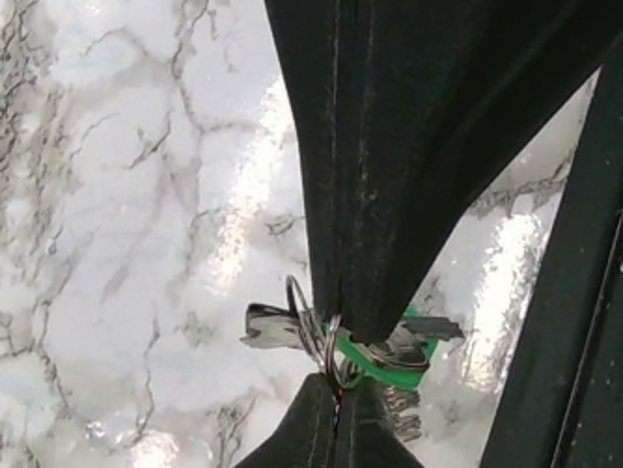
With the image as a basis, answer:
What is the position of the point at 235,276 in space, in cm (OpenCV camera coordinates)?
(-3.4, 2.0, 33.8)

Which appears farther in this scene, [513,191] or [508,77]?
[513,191]

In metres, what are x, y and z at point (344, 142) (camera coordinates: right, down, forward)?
(0.005, -0.013, 0.105)

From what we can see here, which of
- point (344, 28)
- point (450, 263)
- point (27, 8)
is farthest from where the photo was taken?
point (27, 8)

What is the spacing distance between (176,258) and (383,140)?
9.84 inches

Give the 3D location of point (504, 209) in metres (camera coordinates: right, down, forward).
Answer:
(0.094, -0.012, 0.352)

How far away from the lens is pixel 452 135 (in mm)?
110

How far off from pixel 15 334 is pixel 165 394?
0.229ft

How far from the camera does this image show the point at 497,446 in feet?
1.063

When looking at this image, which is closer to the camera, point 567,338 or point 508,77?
point 508,77

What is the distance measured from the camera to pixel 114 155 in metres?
0.350

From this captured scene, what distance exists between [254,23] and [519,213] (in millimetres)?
159

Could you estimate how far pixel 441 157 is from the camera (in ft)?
0.363

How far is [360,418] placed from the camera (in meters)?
0.114

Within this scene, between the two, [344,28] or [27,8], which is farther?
[27,8]

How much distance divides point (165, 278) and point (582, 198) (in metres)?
0.206

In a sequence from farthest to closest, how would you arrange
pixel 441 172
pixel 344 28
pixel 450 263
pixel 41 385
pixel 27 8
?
1. pixel 27 8
2. pixel 450 263
3. pixel 41 385
4. pixel 441 172
5. pixel 344 28

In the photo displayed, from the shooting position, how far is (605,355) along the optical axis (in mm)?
338

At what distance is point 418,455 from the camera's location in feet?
1.050

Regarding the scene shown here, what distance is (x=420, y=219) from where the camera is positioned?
0.380 ft

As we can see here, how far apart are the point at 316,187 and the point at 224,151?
245mm

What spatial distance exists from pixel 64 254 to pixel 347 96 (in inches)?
10.42

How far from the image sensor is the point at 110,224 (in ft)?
1.120
